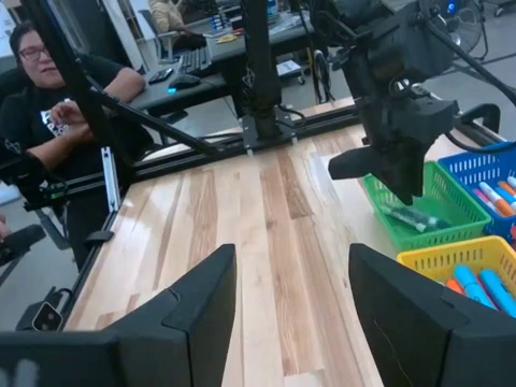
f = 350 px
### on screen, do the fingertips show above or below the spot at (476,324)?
Above.

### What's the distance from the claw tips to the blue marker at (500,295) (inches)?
About 13.5in.

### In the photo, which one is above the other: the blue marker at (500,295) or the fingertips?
The fingertips.

